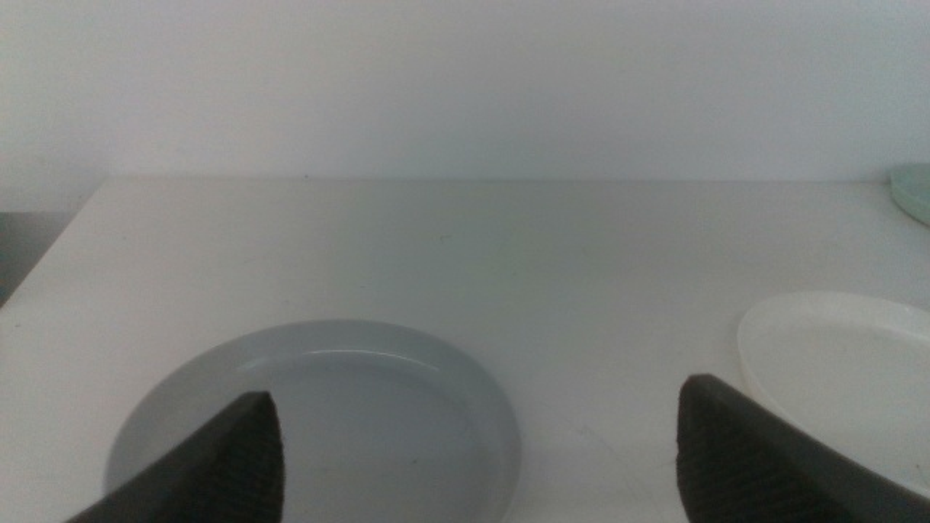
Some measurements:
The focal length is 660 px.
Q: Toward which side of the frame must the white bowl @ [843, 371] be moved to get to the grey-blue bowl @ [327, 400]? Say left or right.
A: Left.
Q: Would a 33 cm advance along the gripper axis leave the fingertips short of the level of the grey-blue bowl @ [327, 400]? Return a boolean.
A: False
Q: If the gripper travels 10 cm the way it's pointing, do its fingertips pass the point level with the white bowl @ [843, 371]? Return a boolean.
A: False
